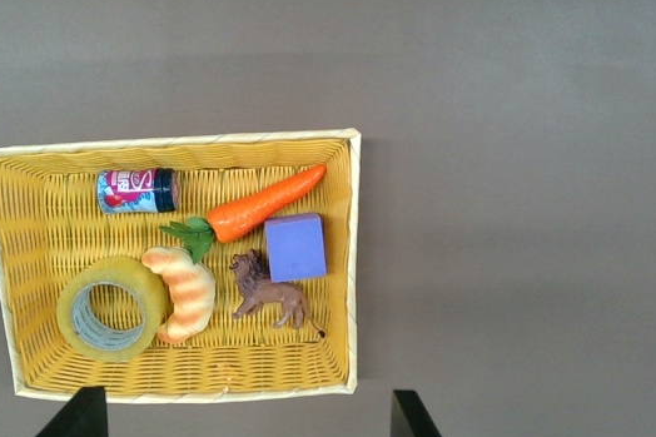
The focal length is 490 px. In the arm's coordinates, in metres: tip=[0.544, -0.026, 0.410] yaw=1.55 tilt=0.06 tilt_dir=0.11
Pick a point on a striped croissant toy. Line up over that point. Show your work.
Striped croissant toy: pixel (192, 284)
Going straight down, the gripper lands at: (269, 220)
Offset right in the image ≈ -0.087 m
Offset up in the image ≈ -0.074 m
Image right, in the arm's axes = (cos(yaw), sin(yaw)) = (cos(1.55), sin(1.55)) = (0.021, 1.000)
Image up, in the arm's axes = (-sin(yaw), cos(yaw)) = (-1.000, 0.021)
Move = offset right × image right + offset up × image up = -0.087 × (0.021, 1.000) + (-0.074) × (-1.000, 0.021) = (0.072, -0.089) m
Target = tip + move = (0.544, -0.026) + (0.072, -0.089) = (0.616, -0.115) m
Length of the move = √(0.072² + (-0.089)²) = 0.114 m
Lined up already (within 0.02 m)? 0.114 ≥ 0.02, so no
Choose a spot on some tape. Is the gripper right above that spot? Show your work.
Tape: pixel (98, 341)
Going straight down, the gripper lands at: (269, 220)
Offset right in the image ≈ -0.198 m
Offset up in the image ≈ -0.140 m
Image right, in the arm's axes = (cos(yaw), sin(yaw)) = (cos(1.55), sin(1.55)) = (0.021, 1.000)
Image up, in the arm's axes = (-sin(yaw), cos(yaw)) = (-1.000, 0.021)
Move = offset right × image right + offset up × image up = -0.198 × (0.021, 1.000) + (-0.140) × (-1.000, 0.021) = (0.136, -0.201) m
Target = tip + move = (0.544, -0.026) + (0.136, -0.201) = (0.680, -0.227) m
Length of the move = √(0.136² + (-0.201)²) = 0.243 m
Lined up (within 0.02 m)? 0.243 ≥ 0.02, so no
